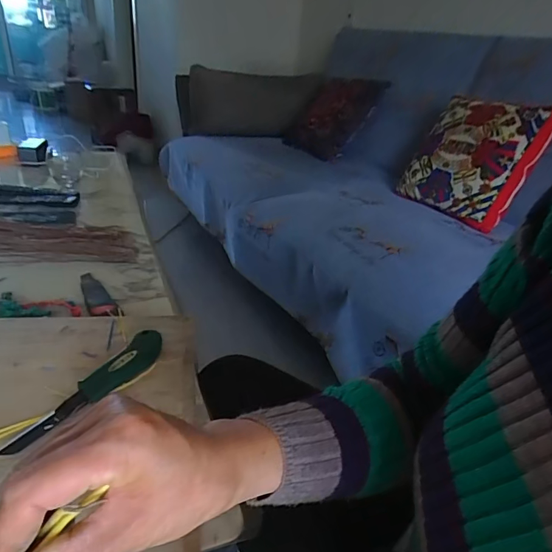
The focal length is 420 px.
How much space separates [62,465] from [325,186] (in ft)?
4.311

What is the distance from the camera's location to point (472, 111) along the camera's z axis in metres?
1.299

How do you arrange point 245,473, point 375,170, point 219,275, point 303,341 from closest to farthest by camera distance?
point 245,473
point 303,341
point 219,275
point 375,170

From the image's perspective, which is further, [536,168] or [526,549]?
[536,168]

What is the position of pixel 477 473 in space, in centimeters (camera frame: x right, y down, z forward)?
(10.4, 10.2, 21.2)

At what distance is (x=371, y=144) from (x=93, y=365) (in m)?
1.484

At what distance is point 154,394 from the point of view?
44.1cm

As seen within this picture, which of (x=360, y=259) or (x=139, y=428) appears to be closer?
(x=139, y=428)

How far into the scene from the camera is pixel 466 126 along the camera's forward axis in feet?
4.186

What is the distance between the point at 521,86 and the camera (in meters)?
1.272

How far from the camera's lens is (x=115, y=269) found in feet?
2.463

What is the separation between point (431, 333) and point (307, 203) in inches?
39.02

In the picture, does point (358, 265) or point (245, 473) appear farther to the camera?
point (358, 265)

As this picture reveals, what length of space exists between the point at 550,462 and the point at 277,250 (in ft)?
3.254

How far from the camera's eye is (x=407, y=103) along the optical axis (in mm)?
1585

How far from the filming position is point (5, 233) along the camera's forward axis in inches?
30.39

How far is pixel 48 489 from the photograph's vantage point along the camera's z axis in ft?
0.512

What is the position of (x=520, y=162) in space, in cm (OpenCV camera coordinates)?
(65.9, -30.4, 115.7)

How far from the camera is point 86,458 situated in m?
0.165

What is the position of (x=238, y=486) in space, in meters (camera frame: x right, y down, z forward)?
(-0.020, 0.110, 0.216)

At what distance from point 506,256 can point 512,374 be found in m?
0.095

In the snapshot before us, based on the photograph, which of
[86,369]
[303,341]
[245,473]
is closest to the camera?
[245,473]

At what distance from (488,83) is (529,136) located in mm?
315
